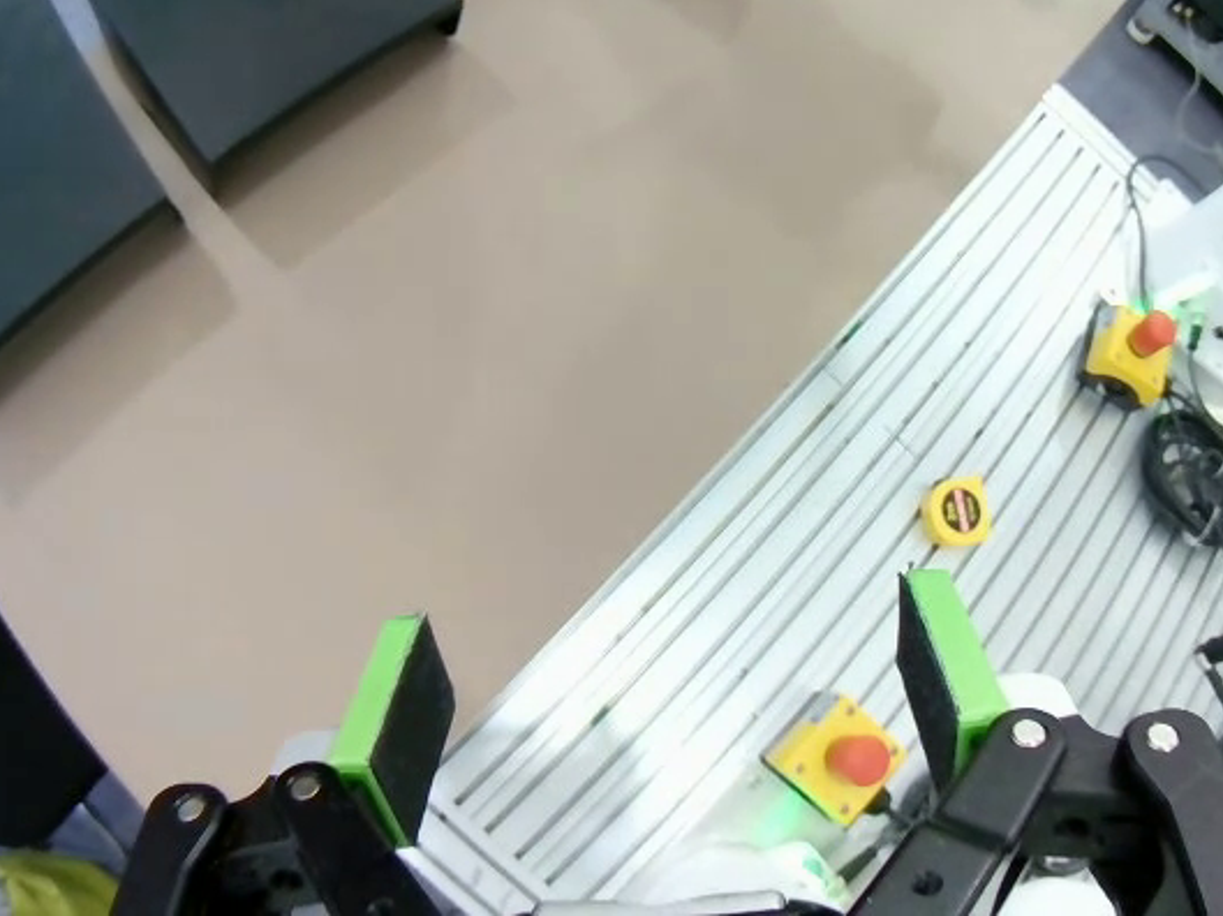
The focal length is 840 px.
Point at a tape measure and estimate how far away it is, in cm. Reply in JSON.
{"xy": [955, 512], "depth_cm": 68.9}
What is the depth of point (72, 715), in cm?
39.8
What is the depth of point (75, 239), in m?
0.43
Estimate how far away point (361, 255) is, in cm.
53.7
